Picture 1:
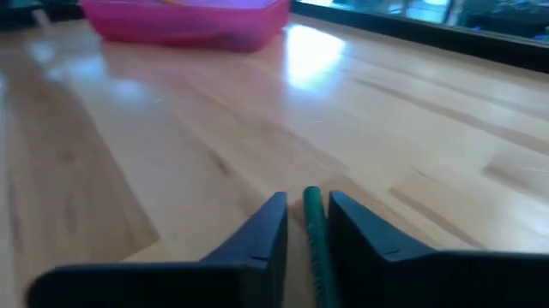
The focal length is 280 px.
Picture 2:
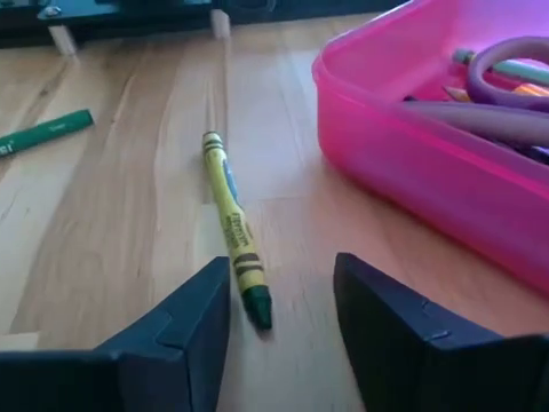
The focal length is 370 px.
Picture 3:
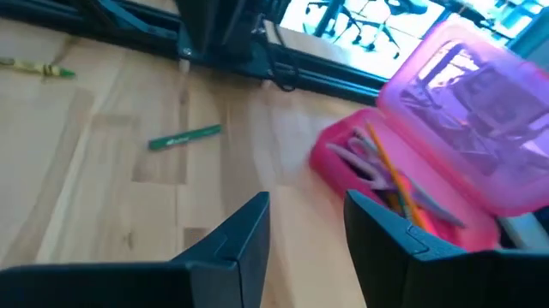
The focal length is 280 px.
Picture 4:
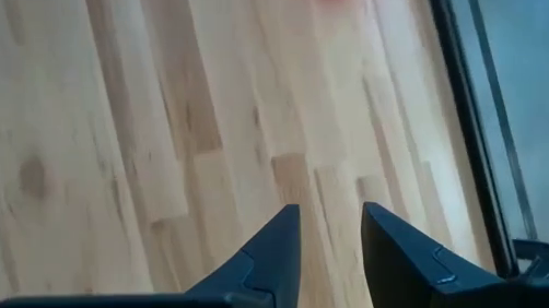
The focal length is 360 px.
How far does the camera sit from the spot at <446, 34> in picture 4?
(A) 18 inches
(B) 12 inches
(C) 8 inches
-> A
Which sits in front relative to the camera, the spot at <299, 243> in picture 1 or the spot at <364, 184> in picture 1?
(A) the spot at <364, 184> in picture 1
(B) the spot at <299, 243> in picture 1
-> B
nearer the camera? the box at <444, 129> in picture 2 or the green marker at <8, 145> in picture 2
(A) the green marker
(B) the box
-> B
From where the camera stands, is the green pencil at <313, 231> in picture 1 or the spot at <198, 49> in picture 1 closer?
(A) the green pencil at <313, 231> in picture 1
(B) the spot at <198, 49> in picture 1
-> A
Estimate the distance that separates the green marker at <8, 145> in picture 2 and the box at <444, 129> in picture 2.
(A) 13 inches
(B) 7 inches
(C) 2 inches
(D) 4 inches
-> B
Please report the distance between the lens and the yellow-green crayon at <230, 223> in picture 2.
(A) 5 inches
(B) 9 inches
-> A
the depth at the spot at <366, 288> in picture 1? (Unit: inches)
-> 3 inches
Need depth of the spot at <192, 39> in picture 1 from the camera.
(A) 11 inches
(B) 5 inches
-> A
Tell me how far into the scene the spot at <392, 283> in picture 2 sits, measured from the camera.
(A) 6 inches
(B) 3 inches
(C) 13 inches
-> B
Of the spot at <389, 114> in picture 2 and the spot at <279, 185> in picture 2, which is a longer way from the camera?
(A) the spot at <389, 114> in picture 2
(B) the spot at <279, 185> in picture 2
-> B
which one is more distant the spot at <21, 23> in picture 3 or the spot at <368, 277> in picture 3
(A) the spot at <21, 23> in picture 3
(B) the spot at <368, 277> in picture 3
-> A
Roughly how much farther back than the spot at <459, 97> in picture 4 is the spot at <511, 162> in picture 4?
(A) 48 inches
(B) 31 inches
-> A
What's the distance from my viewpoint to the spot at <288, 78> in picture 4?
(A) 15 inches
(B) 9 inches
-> A
